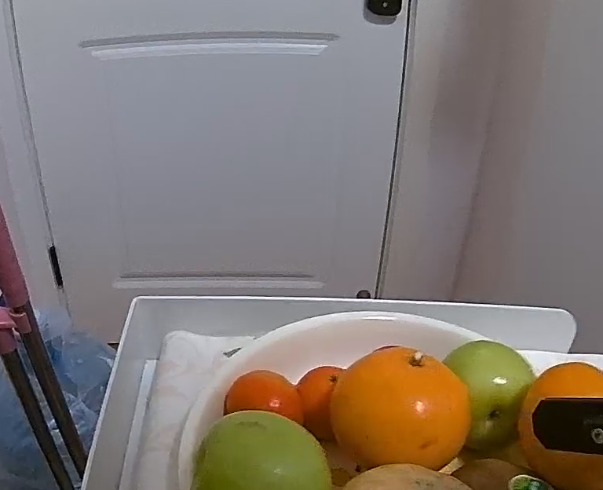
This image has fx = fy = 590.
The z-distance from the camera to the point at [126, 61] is 107.6 cm.
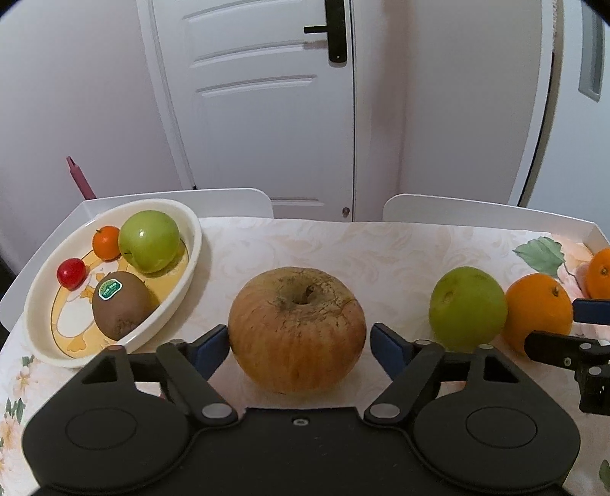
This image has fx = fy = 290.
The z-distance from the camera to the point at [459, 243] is 23.3 cm.
